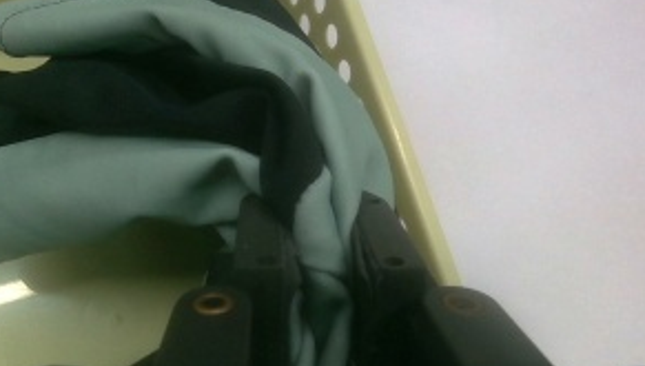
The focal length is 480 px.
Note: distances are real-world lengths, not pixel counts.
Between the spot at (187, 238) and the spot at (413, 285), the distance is 6.0 inches.
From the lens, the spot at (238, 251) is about 3.2 inches away.
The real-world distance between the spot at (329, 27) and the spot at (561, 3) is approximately 8.9 inches.
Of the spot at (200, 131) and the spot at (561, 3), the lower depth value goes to the spot at (200, 131).
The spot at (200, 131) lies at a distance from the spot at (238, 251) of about 1.3 inches.
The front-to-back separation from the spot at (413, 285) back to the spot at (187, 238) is 5.2 inches.
